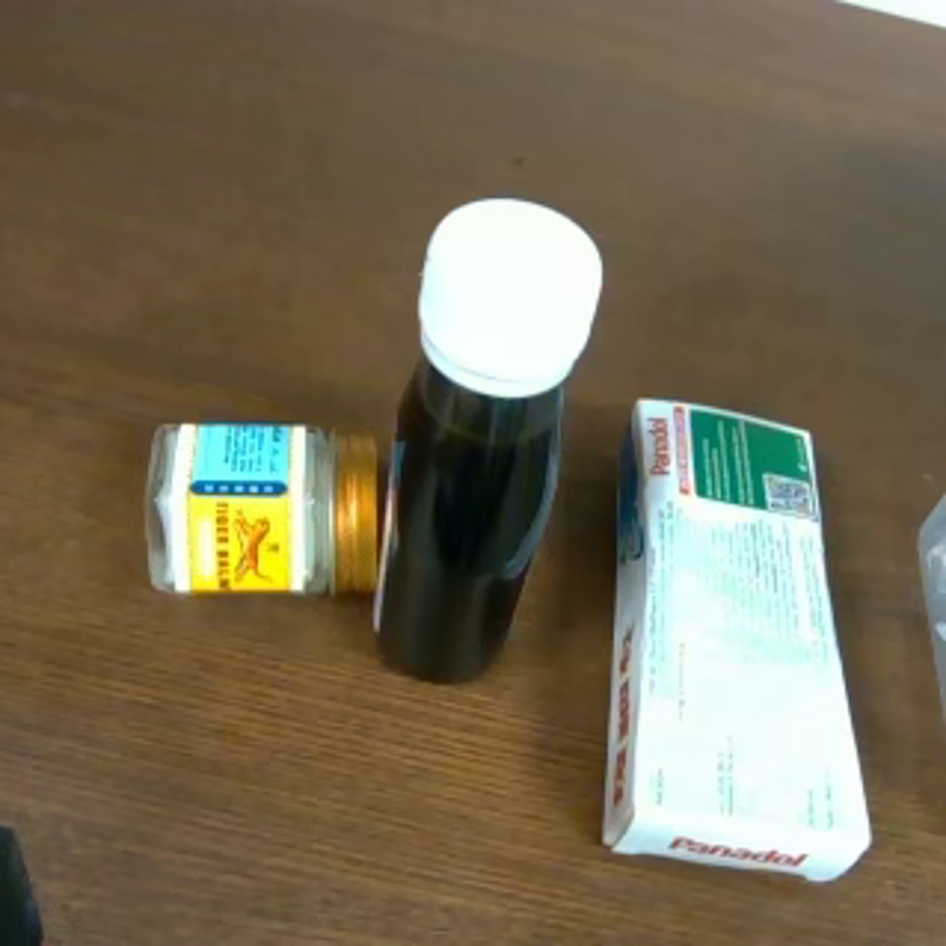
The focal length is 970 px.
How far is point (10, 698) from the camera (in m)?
0.214
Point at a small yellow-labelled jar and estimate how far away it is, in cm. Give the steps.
Location: (259, 487)
Opposite edges: (260, 425), (260, 591)
Size in pixels = 591 - 425 = 166 px
Real size ≈ 3.8 cm
Depth = focal length * real size / size in pixels = 970 * 3.8 / 166 = 22.2 cm
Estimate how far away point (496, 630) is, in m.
0.225
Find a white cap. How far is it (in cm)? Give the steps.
Location: (511, 277)
Opposite edges: (493, 396), (525, 203)
Size in pixels = sqrt((525 - 493)^2 + (396 - 203)^2) = 196 px
Real size ≈ 3.4 cm
Depth = focal length * real size / size in pixels = 970 * 3.4 / 196 = 16.8 cm
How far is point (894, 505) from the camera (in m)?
0.300
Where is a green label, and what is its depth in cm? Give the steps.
Location: (754, 473)
Opposite edges: (693, 452), (815, 476)
Size in pixels = sqrt((815 - 693)^2 + (476 - 452)^2) = 124 px
Real size ≈ 3.4 cm
Depth = focal length * real size / size in pixels = 970 * 3.4 / 124 = 26.6 cm
